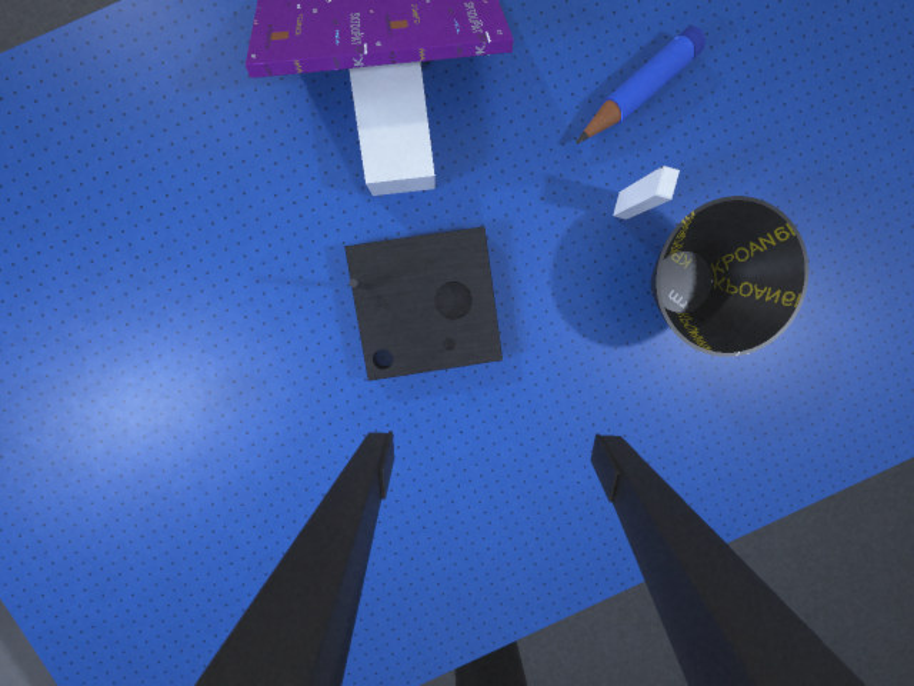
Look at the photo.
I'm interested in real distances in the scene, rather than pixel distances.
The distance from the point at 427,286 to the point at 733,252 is 21 cm.
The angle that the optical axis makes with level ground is 83°.
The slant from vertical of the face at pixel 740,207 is 25°.
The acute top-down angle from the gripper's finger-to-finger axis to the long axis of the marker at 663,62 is 42°.
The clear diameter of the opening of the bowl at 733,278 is 9 cm.
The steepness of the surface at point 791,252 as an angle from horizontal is 67°.
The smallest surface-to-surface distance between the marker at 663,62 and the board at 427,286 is 8 cm.
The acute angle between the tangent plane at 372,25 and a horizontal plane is 33°.
